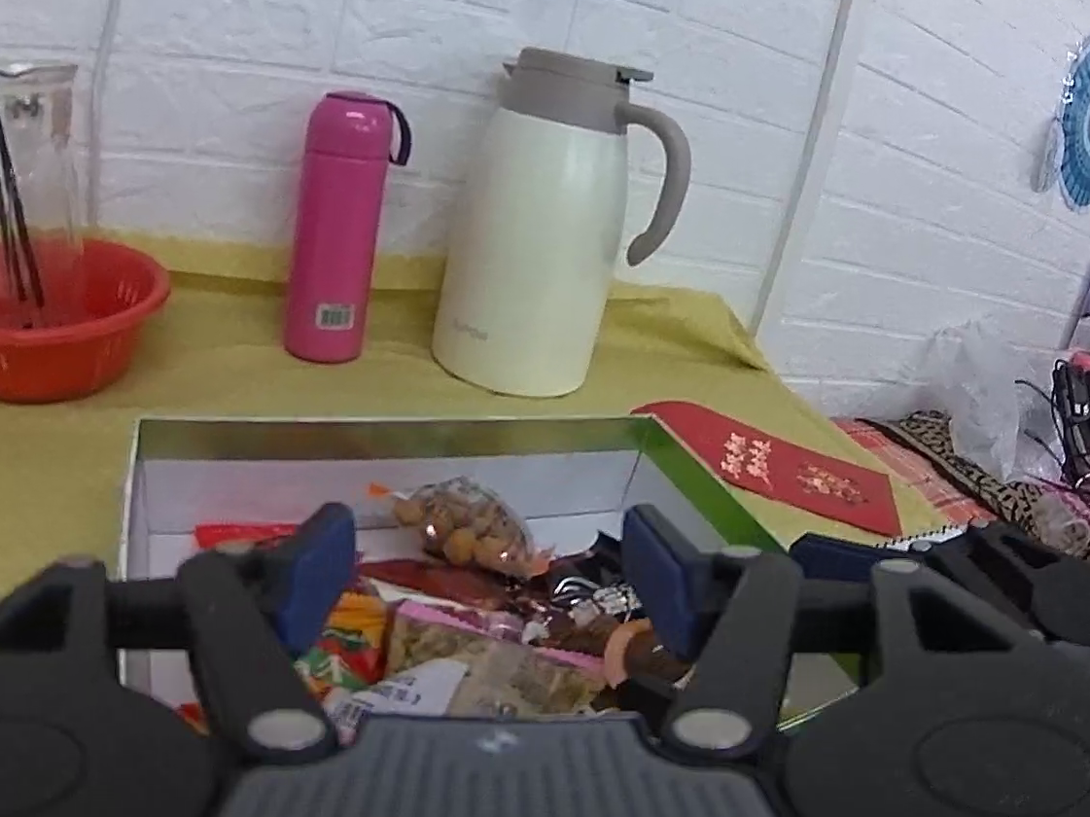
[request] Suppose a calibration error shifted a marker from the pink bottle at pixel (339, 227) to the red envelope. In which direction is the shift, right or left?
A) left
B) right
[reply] B)
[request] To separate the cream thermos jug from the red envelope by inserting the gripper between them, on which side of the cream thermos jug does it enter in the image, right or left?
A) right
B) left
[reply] A)
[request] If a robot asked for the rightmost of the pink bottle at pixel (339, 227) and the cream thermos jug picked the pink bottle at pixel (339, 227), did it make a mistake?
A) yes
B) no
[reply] A)
